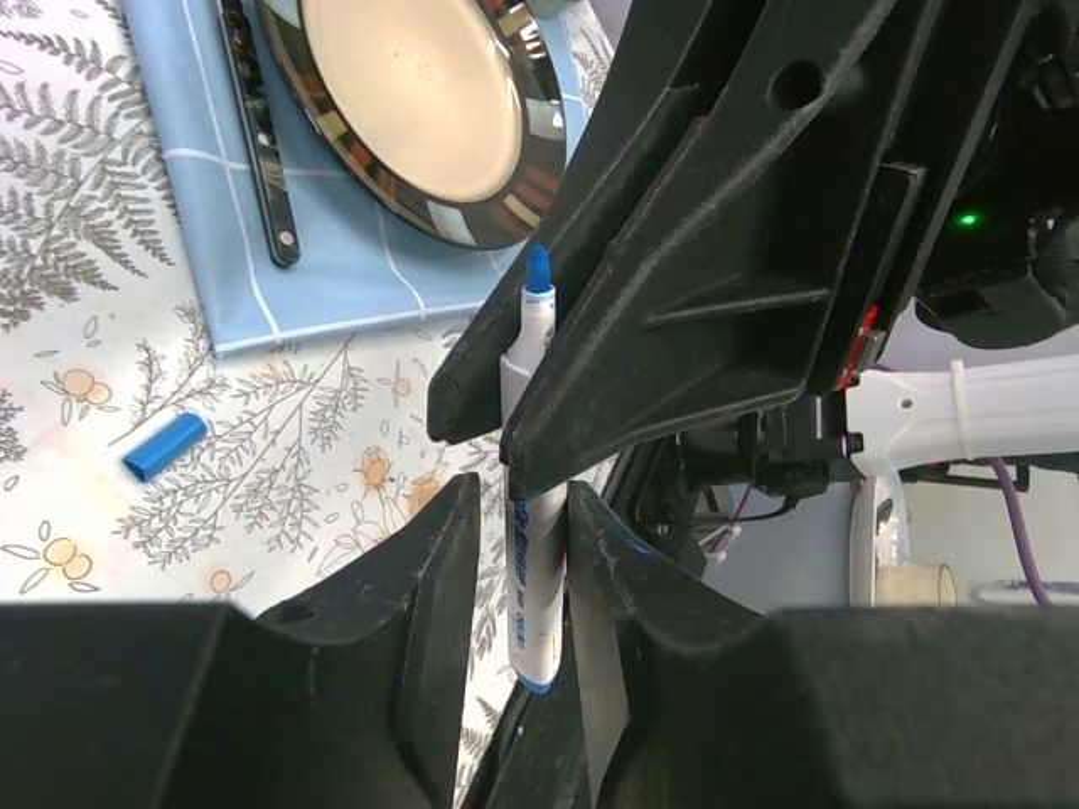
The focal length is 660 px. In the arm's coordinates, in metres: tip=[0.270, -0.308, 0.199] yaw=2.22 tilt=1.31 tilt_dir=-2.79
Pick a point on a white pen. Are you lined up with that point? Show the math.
White pen: at (533, 521)
Spot straight below the gripper: (192, 541)
Gap right in the image ≈ -0.012 m, ignoring height (the point only appears right of the landing spot because of the viewpoint)
Gap up in the image ≈ -0.010 m, ignoring height (the point only appears above the landing spot because of the viewpoint)
Image right, in the arm's axes = (cos(yaw), sin(yaw)) = (cos(2.22), sin(2.22)) = (-0.605, 0.797)
Image up, in the arm's axes = (-sin(yaw), cos(yaw)) = (-0.797, -0.605)
Move = gap right * image right + gap up * image up = -0.012 * (-0.605, 0.797) + (-0.010) * (-0.797, -0.605) = (0.015, -0.004) m
Goal = tip + move = (0.270, -0.308) + (0.015, -0.004) = (0.285, -0.312) m
Distance to move = sqrt(0.015^2 + (-0.004)^2) = 0.016 m
Lined up (within 0.02 m)? 0.016 < 0.02, so yes
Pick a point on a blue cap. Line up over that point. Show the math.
Blue cap: at (177, 437)
Spot straight below the gripper: (192, 541)
Gap right in the image ≈ -0.016 m
Gap up in the image ≈ 0.038 m
Image right, in the arm's axes = (cos(yaw), sin(yaw)) = (cos(2.22), sin(2.22)) = (-0.605, 0.797)
Image up, in the arm's axes = (-sin(yaw), cos(yaw)) = (-0.797, -0.605)
Move = gap right * image right + gap up * image up = -0.016 * (-0.605, 0.797) + 0.038 * (-0.797, -0.605) = (-0.021, -0.036) m
Goal = tip + move = (0.270, -0.308) + (-0.021, -0.036) = (0.249, -0.344) m
Distance to move = sqrt((-0.021)^2 + (-0.036)^2) = 0.042 m
Lined up before moving (within 0.02 m)? 0.042 >= 0.02, so no
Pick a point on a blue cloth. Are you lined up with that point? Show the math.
Blue cloth: at (368, 270)
Spot straight below the gripper: (192, 541)
Gap right in the image ≈ 0.062 m
Gap up in the image ≈ 0.143 m
Image right, in the arm's axes = (cos(yaw), sin(yaw)) = (cos(2.22), sin(2.22)) = (-0.605, 0.797)
Image up, in the arm's axes = (-sin(yaw), cos(yaw)) = (-0.797, -0.605)
Move = gap right * image right + gap up * image up = 0.062 * (-0.605, 0.797) + 0.143 * (-0.797, -0.605) = (-0.151, -0.037) m
Goal = tip + move = (0.270, -0.308) + (-0.151, -0.037) = (0.119, -0.345) m
Distance to move = sqrt((-0.151)^2 + (-0.037)^2) = 0.155 m
Lined up (within 0.02 m)? 0.155 >= 0.02, so no
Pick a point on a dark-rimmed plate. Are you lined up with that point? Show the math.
Dark-rimmed plate: at (496, 219)
Spot straight below the gripper: (192, 541)
Gap right in the image ≈ 0.135 m
Gap up in the image ≈ 0.200 m
Image right, in the arm's axes = (cos(yaw), sin(yaw)) = (cos(2.22), sin(2.22)) = (-0.605, 0.797)
Image up, in the arm's axes = (-sin(yaw), cos(yaw)) = (-0.797, -0.605)
Move = gap right * image right + gap up * image up = 0.135 * (-0.605, 0.797) + 0.200 * (-0.797, -0.605) = (-0.241, -0.013) m
Goal = tip + move = (0.270, -0.308) + (-0.241, -0.013) = (0.029, -0.321) m
Distance to move = sqrt((-0.241)^2 + (-0.013)^2) = 0.241 m
Lined up (within 0.02 m)? 0.241 >= 0.02, so no
